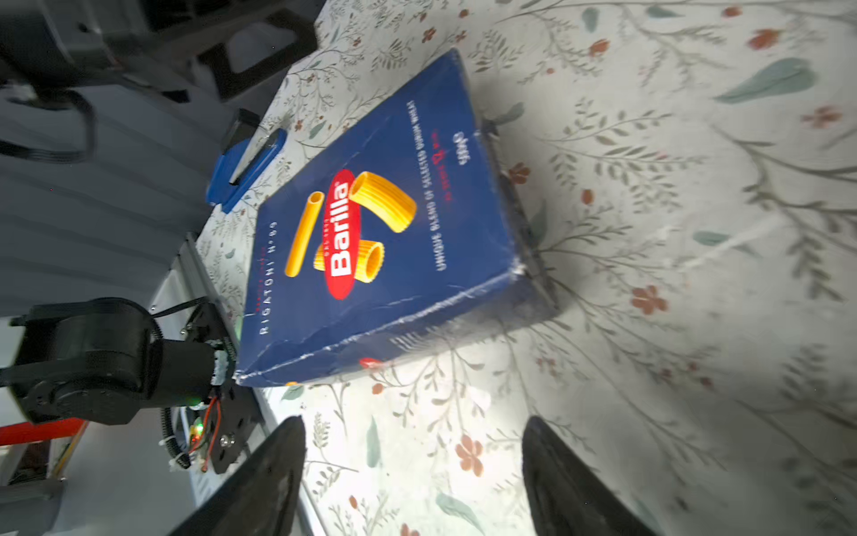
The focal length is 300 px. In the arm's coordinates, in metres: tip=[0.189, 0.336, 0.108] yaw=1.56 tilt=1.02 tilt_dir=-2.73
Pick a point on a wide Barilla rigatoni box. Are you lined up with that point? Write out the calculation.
Wide Barilla rigatoni box: pixel (397, 265)
Going straight down, the gripper lands at: (504, 419)
Gap right in the picture: about -0.022 m
Gap up in the picture: about 0.067 m
Picture right, in the arm's axes = (cos(yaw), sin(yaw)) = (cos(1.56), sin(1.56)) = (0.011, 1.000)
Picture up, in the arm's axes = (-sin(yaw), cos(yaw)) = (-1.000, 0.011)
Move = gap right * picture right + gap up * picture up = -0.022 * (0.011, 1.000) + 0.067 * (-1.000, 0.011) = (-0.067, -0.021) m
New position = tip + move = (0.189, 0.336) + (-0.067, -0.021) = (0.122, 0.315) m
Distance to move = sqrt((-0.067)^2 + (-0.021)^2) = 0.070 m
Lined up (within 0.02 m)? 0.070 >= 0.02, so no
